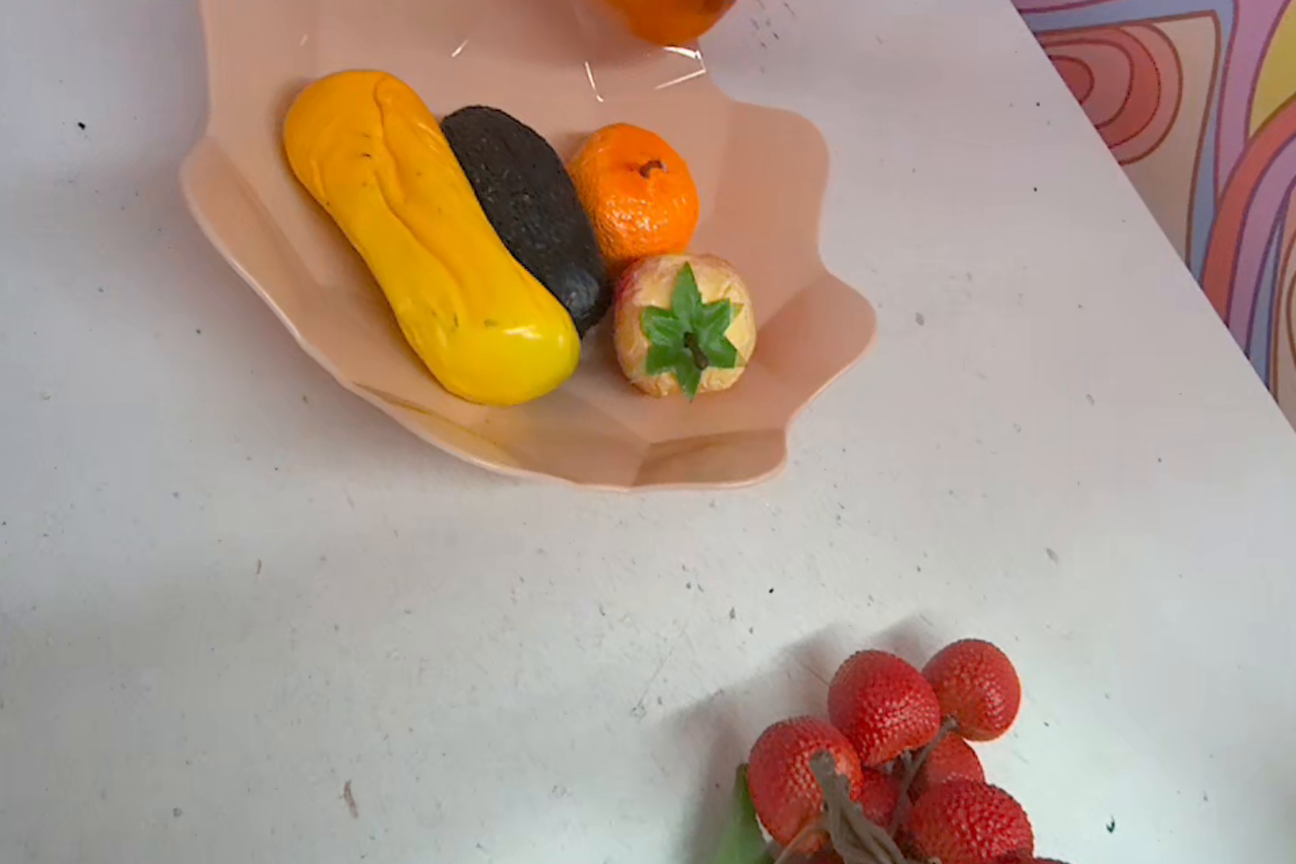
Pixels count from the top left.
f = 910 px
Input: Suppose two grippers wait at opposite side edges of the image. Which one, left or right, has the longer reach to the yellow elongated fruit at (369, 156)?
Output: right
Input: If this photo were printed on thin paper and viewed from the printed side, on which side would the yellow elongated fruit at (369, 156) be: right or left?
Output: left
